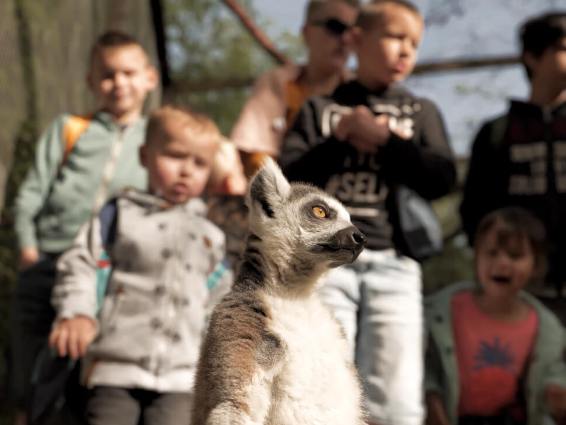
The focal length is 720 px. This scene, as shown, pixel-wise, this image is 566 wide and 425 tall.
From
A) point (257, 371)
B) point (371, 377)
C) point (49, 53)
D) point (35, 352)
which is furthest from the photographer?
point (49, 53)

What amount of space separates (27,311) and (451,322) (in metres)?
1.81

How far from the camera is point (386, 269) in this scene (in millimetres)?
2464

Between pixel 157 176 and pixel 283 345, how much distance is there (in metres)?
1.36

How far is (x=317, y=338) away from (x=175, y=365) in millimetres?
917

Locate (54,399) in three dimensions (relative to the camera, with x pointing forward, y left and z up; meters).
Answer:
(2.47, 0.79, -0.64)

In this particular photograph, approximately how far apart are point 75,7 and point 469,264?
138 inches

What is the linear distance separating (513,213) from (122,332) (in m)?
1.70

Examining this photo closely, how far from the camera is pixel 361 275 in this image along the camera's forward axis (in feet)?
8.05

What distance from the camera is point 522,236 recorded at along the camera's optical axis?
2.97 metres

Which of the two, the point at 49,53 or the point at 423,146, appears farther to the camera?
the point at 49,53

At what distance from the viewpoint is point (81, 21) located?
4610 millimetres

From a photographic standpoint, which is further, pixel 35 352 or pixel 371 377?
pixel 35 352

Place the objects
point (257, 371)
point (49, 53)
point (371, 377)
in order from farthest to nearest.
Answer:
point (49, 53)
point (371, 377)
point (257, 371)

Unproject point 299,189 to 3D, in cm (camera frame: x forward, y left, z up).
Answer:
(165, -4, 5)

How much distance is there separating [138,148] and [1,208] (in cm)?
139

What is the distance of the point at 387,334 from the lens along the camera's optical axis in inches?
92.8

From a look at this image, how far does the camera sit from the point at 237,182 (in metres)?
3.26

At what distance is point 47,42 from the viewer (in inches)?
166

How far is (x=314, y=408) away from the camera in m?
1.45

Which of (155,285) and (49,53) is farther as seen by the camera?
(49,53)

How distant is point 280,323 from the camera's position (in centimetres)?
153

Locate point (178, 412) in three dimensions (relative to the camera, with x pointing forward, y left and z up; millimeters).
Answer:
(2259, 328, -630)
